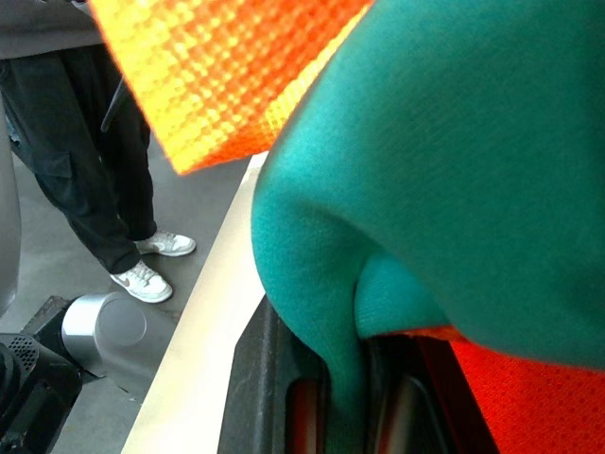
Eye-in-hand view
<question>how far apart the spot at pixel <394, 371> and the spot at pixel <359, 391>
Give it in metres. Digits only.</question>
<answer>0.008</answer>
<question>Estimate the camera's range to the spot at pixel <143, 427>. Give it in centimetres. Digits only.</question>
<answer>22.6</answer>
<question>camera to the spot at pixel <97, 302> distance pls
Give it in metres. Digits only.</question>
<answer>0.348</answer>
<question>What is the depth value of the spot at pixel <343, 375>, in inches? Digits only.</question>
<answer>2.4</answer>
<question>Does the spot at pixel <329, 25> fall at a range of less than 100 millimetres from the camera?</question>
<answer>yes</answer>
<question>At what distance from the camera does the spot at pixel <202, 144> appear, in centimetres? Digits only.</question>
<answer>6.2</answer>
